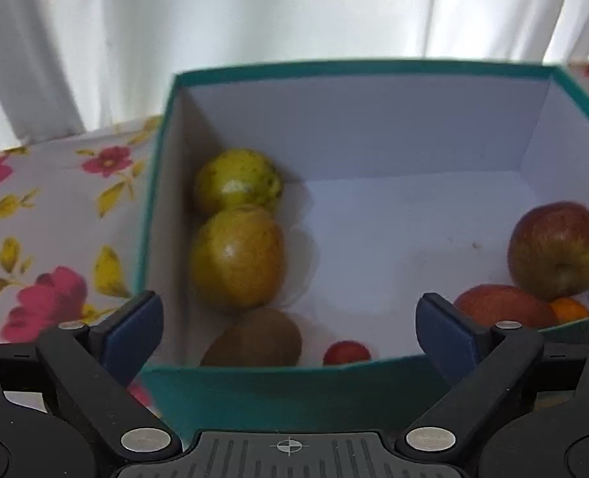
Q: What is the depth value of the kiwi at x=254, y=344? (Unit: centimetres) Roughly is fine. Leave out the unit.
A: 26
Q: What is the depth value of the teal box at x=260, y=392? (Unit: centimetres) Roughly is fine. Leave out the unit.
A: 18
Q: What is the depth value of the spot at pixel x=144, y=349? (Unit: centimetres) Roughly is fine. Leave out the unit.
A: 12
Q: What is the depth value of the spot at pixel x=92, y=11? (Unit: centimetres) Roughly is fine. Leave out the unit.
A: 34
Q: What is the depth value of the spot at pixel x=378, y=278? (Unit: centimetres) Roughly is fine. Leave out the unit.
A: 33
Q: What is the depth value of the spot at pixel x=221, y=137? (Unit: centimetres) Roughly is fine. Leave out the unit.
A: 34
